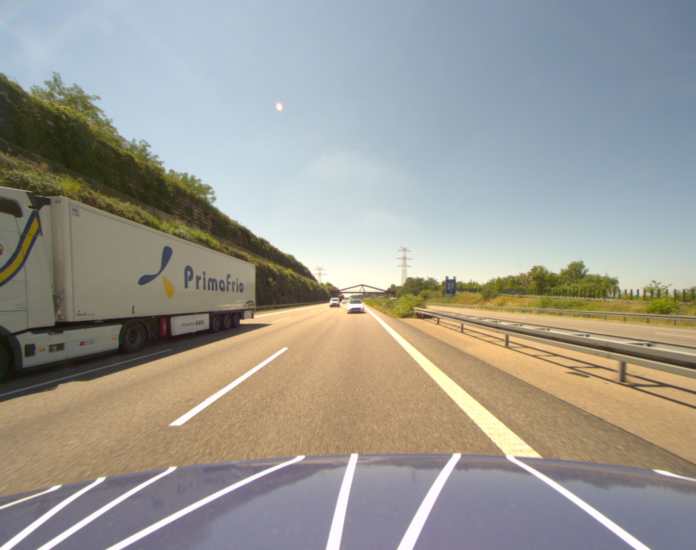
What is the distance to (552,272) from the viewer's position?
55879mm

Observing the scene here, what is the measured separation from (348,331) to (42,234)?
11.1 metres

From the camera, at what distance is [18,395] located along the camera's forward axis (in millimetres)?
5545

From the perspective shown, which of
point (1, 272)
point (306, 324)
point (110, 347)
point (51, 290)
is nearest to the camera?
point (1, 272)

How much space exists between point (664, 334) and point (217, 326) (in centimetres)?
2325

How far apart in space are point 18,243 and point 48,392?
314 centimetres

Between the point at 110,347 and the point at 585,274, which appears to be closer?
the point at 110,347

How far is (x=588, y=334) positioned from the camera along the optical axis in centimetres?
1407

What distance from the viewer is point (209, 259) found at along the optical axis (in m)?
14.4

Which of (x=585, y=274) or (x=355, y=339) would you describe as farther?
(x=585, y=274)

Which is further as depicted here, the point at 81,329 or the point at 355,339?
the point at 355,339

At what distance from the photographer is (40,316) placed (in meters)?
6.70

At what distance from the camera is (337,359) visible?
8.16m

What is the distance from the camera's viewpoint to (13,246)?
634 centimetres

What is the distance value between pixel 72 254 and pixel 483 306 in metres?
56.2

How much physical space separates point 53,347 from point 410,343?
31.5 ft

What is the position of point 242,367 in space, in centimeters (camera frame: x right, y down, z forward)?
(-265, 235, 750)

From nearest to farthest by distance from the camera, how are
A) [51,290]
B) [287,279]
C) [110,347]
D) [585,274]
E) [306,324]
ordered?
[51,290] < [110,347] < [306,324] < [585,274] < [287,279]

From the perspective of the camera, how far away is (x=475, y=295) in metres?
71.6

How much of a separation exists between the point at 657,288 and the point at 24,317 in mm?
55311

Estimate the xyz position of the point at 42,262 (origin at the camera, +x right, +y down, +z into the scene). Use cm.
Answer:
(-671, -25, 688)

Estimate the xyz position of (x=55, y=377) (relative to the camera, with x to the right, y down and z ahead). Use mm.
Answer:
(-6718, 2374, 6927)

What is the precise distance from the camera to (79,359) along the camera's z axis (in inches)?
292
